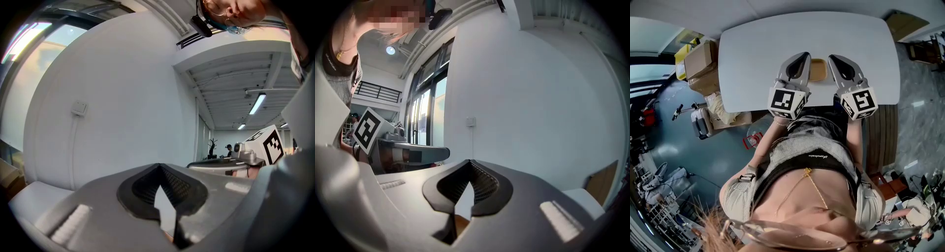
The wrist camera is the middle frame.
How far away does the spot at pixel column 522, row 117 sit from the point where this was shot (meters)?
Around 0.463 m.
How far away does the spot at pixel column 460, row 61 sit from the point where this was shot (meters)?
Around 0.854 m.
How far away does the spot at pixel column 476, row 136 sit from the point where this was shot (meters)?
Around 0.636 m.
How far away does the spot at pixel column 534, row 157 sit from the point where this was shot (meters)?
Around 0.388 m.
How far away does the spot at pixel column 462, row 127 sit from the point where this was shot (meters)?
Around 0.723 m.
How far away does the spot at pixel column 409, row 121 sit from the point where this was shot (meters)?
Around 2.466 m.
